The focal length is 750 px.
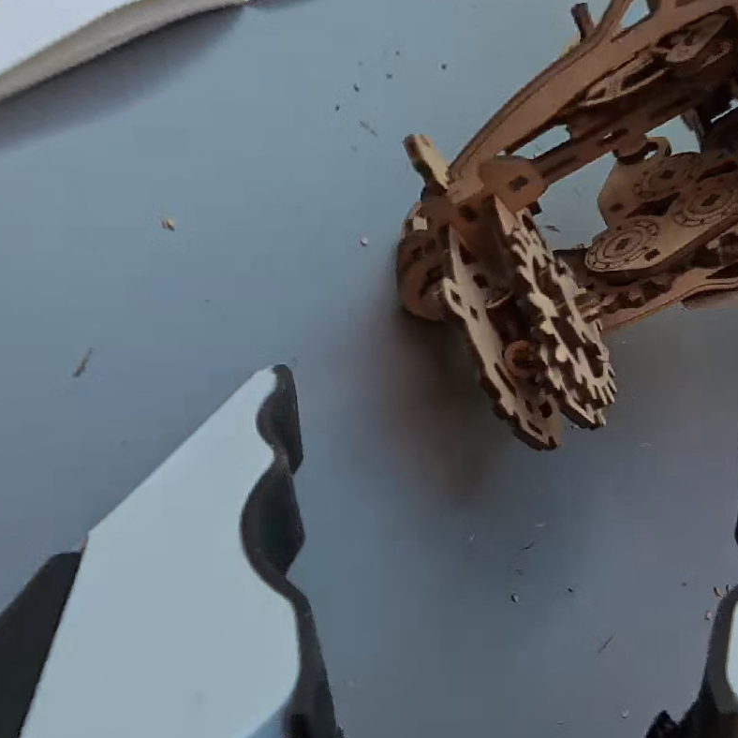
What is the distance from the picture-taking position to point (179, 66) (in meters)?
0.213

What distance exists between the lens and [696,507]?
7.99 inches

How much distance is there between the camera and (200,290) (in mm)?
188

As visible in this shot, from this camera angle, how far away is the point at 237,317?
18.7cm

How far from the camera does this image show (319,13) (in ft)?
0.774

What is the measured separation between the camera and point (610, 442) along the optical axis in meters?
0.203

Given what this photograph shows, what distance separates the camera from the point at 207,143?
0.674ft

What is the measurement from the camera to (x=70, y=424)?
167mm
